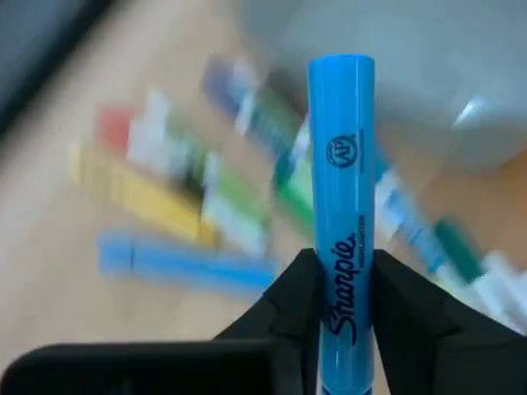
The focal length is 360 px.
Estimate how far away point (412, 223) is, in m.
0.209
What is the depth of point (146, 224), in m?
0.241
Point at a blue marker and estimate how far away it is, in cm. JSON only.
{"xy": [342, 72], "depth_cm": 8.1}
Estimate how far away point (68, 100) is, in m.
0.288
